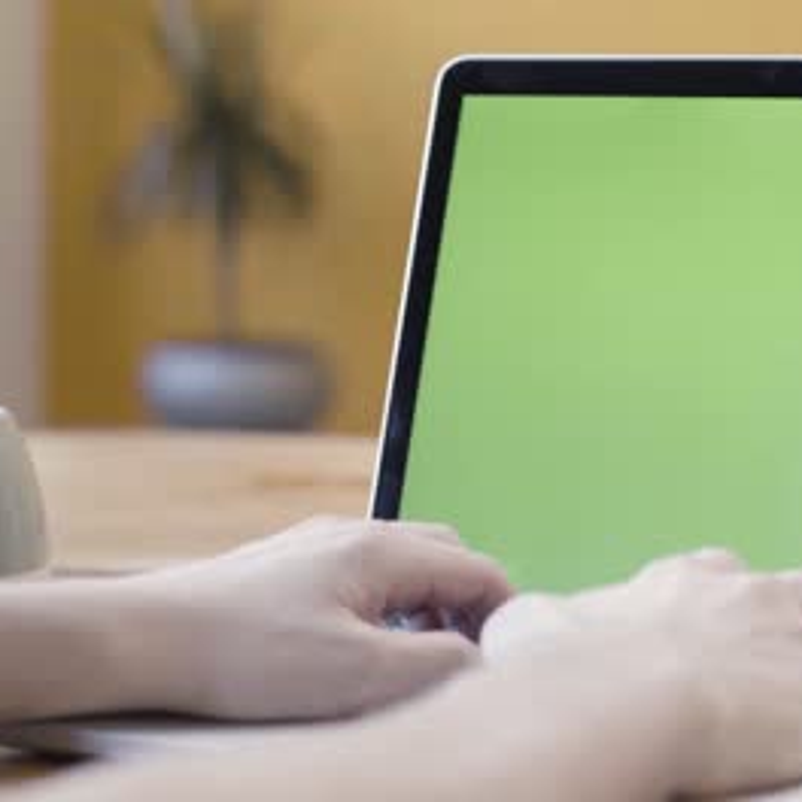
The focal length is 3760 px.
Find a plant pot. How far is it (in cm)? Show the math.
Pixel: (235, 384)
Opposite edges: (141, 381), (326, 390)
Size in the image = √((326 − 141)² + (390 − 381)²) = 185 px
Actual size ≈ 24.1 cm
Distance = focal length × actual size / size in the image = 3760 × 24.1 / 185 = 489.8 cm
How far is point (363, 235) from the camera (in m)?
5.155
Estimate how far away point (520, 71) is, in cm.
163.6
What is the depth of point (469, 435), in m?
1.617
